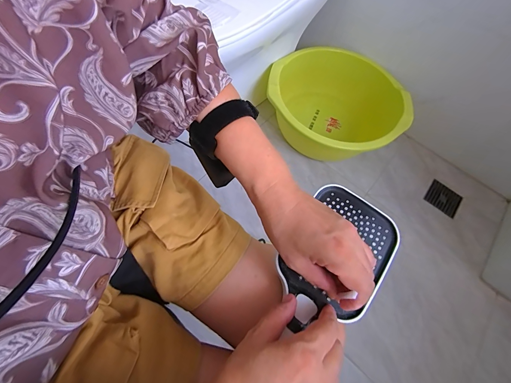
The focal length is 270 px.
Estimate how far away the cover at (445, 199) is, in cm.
88.3
